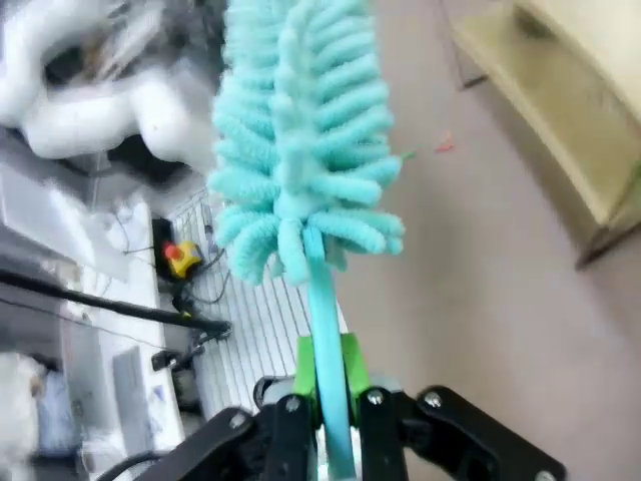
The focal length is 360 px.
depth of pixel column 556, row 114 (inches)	14.4
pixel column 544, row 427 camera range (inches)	15.7
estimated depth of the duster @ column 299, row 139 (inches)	5.6
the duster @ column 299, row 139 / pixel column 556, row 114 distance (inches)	15.6
